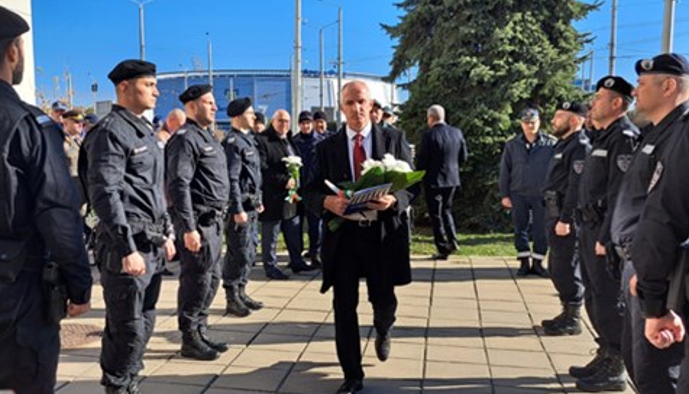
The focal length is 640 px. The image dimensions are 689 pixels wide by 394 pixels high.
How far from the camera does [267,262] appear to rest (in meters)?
8.55

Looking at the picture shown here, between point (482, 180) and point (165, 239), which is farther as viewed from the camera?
point (482, 180)

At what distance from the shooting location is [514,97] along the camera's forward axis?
1380 centimetres

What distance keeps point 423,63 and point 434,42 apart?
54 centimetres

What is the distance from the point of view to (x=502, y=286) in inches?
321

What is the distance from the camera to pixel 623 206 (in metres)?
3.74

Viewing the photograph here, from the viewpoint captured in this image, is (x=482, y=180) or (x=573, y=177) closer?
(x=573, y=177)

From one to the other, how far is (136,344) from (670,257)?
9.54 ft

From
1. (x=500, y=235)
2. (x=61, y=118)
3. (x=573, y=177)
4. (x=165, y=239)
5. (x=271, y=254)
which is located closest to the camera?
(x=165, y=239)

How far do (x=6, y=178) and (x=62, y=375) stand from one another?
2810 millimetres

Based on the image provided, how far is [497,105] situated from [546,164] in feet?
18.5

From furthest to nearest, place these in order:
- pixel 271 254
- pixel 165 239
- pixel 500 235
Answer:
pixel 500 235 > pixel 271 254 > pixel 165 239

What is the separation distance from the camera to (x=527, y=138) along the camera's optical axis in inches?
346

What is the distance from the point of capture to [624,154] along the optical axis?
4514 mm

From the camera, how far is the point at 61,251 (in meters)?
2.52

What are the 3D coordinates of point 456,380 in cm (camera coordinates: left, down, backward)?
(-83, 136, -483)

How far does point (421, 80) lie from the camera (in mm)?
14842

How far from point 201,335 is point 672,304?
382cm

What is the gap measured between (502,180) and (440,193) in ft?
3.86

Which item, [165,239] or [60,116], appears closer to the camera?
[165,239]

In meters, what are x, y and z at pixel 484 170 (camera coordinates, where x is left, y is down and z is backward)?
(-2.94, -0.56, -13.83)

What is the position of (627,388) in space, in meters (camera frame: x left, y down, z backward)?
(-2.02, 1.38, -4.74)

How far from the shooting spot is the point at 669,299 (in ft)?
8.36
